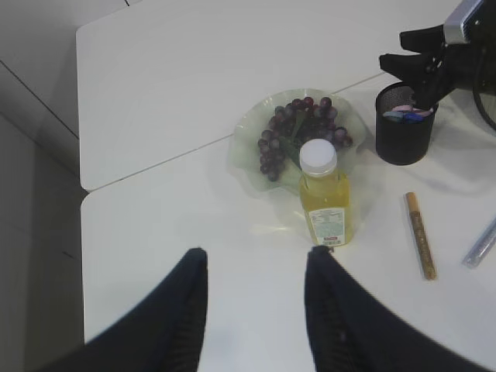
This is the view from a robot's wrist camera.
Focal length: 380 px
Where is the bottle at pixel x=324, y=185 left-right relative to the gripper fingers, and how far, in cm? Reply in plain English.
The lateral shift required before the jaws line up with the bottle at pixel x=324, y=185 is 8.3 centimetres to the right.
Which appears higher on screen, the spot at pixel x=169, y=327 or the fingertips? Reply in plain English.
The fingertips are higher in the 2D image.
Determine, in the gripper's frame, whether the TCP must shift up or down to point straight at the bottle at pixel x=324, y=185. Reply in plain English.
In the gripper's frame, pointing straight at the bottle at pixel x=324, y=185 requires the gripper to move down.
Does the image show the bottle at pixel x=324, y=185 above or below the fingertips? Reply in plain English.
In the image, the bottle at pixel x=324, y=185 is above the fingertips.
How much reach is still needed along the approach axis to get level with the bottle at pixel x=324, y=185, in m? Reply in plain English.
For the fingertips to be even with the bottle at pixel x=324, y=185, the arm must advance 0.302 metres.
